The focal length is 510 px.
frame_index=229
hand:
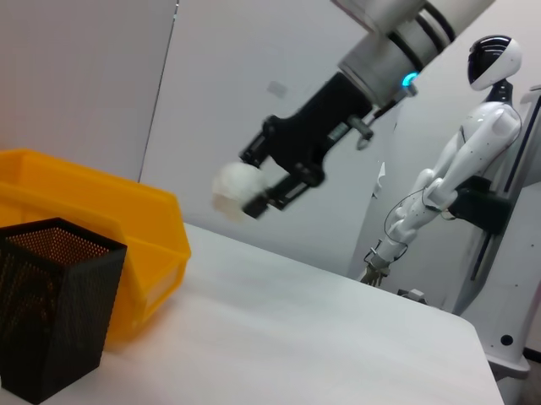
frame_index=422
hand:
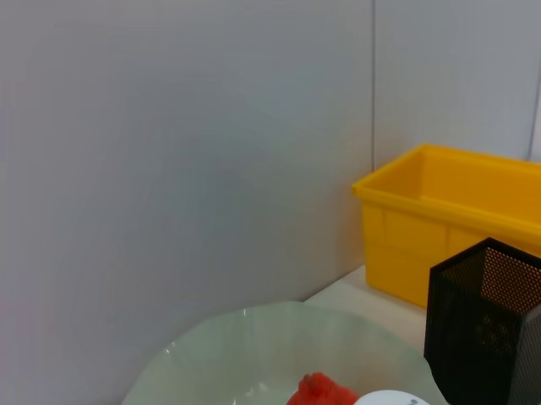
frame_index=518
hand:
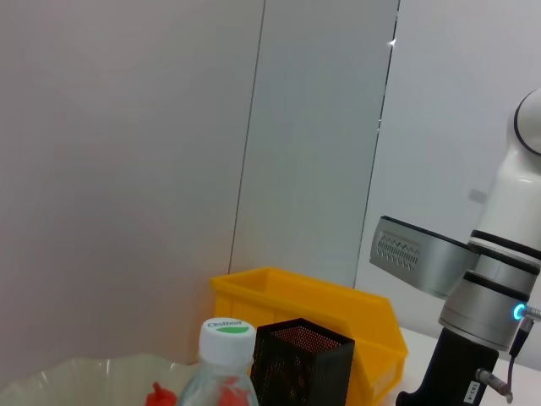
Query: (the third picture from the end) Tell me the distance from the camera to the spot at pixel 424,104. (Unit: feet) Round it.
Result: 8 ft
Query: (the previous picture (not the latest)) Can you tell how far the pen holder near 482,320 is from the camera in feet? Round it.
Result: 1 ft
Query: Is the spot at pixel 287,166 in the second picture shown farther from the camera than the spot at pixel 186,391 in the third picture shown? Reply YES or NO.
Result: YES
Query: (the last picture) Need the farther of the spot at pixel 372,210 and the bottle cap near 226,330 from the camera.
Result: the spot at pixel 372,210
